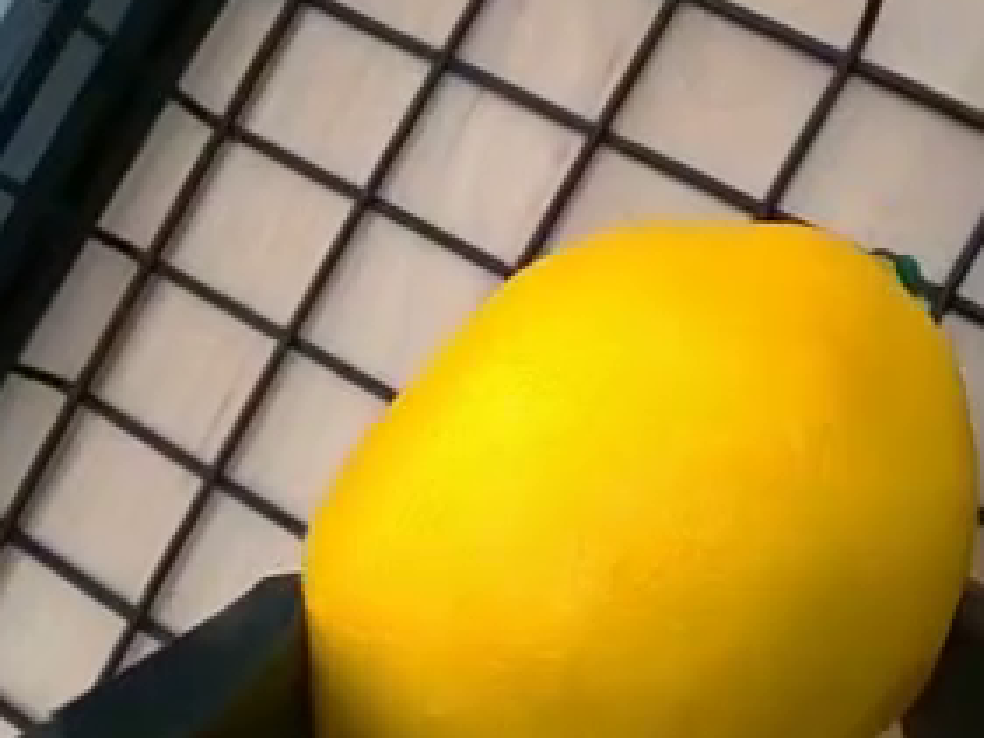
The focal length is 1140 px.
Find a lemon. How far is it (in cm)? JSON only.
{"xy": [632, 564], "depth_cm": 7.8}
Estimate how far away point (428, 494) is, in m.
0.083
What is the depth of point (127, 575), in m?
0.182
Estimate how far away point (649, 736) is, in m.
0.080
